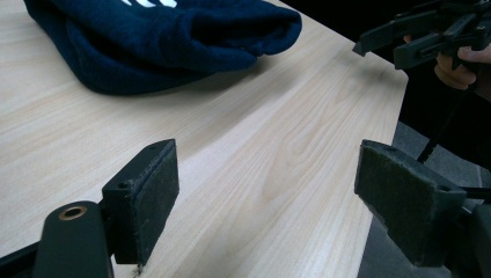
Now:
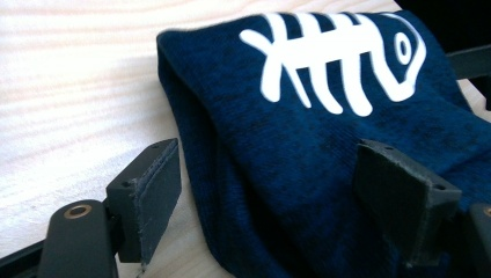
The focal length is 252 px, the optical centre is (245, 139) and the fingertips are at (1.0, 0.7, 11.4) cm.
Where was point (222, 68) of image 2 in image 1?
out of view
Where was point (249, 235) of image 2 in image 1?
[98, 57]
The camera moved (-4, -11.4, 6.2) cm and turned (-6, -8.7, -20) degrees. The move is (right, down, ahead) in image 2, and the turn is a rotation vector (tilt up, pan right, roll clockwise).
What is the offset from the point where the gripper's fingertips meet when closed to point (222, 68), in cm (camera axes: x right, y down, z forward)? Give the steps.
In image 1: out of view, so can't triangulate
Estimated depth ≈ 10.6 cm
Right of the camera = (x − centre x) × depth / focal length = (222 − 245) × 10.6 / 252 = -1.0 cm
Down from the camera = (y − centre y) × depth / focal length = (68 − 139) × 10.6 / 252 = -3.0 cm
Offset = (right, down, depth) − fingertips = (-1.0, -3.0, 10.6) − (1.0, 0.7, 11.4) = (-2.0, -3.7, -0.8) cm
Would closing now pinch that exact spot? no
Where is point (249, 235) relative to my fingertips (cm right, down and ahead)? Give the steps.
In image 1: (98, 57)
Lens distortion: small
Without the rotation = (98, 57) rotated by (6, 8.7, 20) degrees = (179, -5)
Disparity in y = -5 − 235 = -240 px
Pixels from centre = -5 − 139 = -144 px
Depth = (focal length × move down − pixels from centre × move ahead) / disparity = (252 × (-11.4) − (-144) × 6.2) / (-240) = (-2872.8 − (-892.8)) / (-240) = -1980 / (-240) = 8.2 cm
Right of the camera = (x − centre x) × depth / focal length = (249 − 245) × 8.2 / 252 = 0.1 cm
Down from the camera = (y − centre y) × depth / focal length = (235 − 139) × 8.2 / 252 = 3.1 cm
Offset = (right, down, depth) − fingertips = (0.1, 3.1, 8.2) − (1.0, 0.7, 11.4) = (-0.9, 2.4, -3.2) cm
Would closing now pinch that exact spot? maybe
